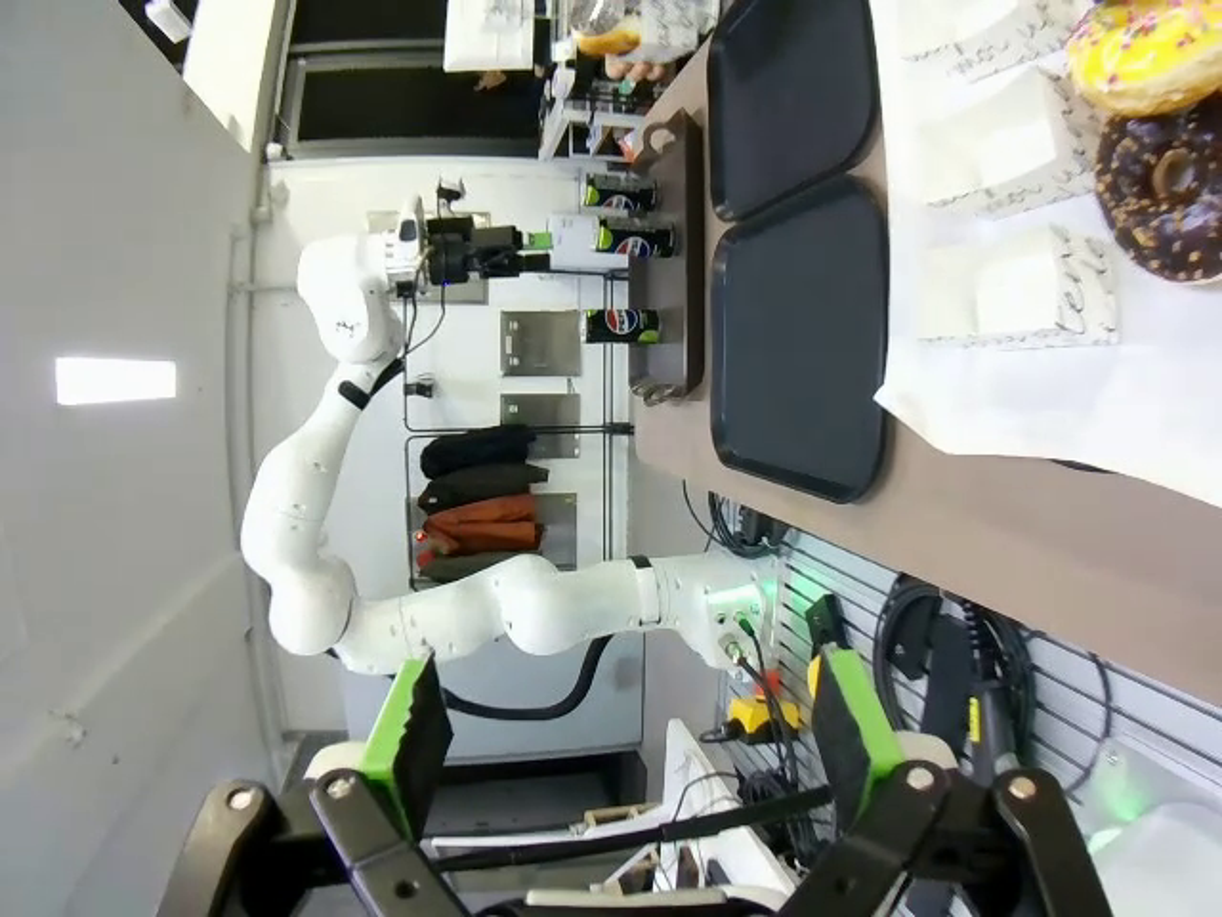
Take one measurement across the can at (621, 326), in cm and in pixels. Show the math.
Real size ≈ 11.0 cm
Endpoints: (585, 326), (659, 326)
Size in pixels = 659 − 585 = 74 px
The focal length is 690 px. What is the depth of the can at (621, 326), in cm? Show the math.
Depth = focal length × real size ÷ size in pixels = 690 × 11.0 ÷ 74 = 102.6 cm
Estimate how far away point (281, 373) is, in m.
3.756
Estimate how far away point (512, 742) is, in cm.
394.2
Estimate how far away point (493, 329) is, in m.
3.993
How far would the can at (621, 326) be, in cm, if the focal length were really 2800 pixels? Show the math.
Depth = focal length × real size ÷ size in pixels = 2800 × 11.0 ÷ 74 = 416.2 cm
